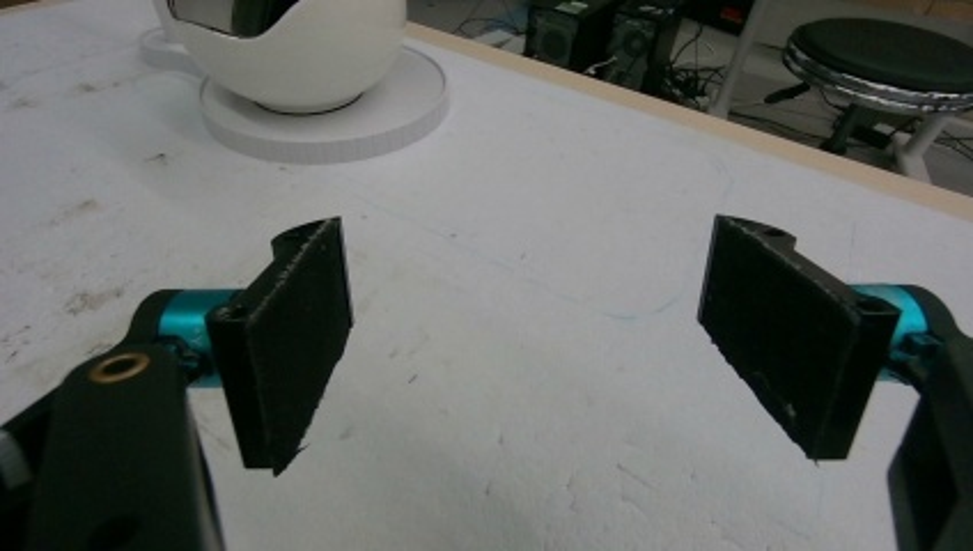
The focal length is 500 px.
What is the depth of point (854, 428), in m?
0.076
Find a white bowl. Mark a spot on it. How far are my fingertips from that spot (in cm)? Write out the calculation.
Where the fingertips would meet: pixel (525, 304), depth: about 11.2 cm
White bowl: pixel (308, 65), depth: about 27.1 cm
Forward = object depth - fingertip depth = 27.1 - 11.2 = 15.9 cm
Right of the fingertips: about -10.5 cm
Down from the fingertips: about -12.1 cm
Distance = sqrt(forward^2 + right^2 + down^2) = sqrt(15.9^2 + (-10.5)^2 + (-12.1)^2) = 22.6 cm
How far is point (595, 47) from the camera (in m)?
1.553
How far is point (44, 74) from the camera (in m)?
0.362
